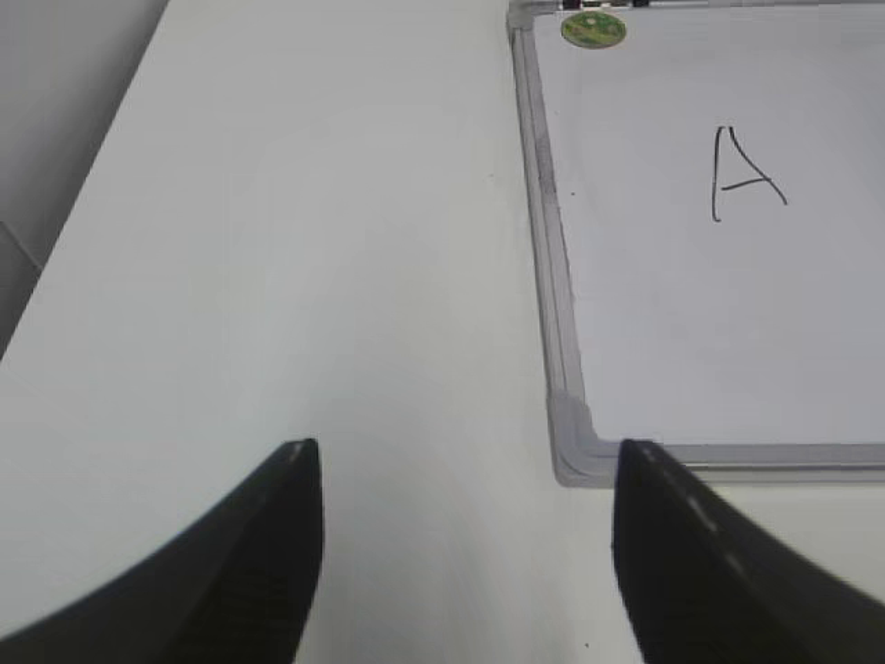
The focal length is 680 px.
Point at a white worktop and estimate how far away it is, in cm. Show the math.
Pixel: (303, 249)
Endpoints: (18, 331), (537, 331)
Size in pixels = 537 − 18 = 519 px
Physical size ≈ 31.6 cm
Depth = focal length × physical size / size in pixels = 680 × 31.6 / 519 = 41.4 cm
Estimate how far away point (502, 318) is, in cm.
41.6
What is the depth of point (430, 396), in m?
0.385
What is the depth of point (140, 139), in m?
0.528
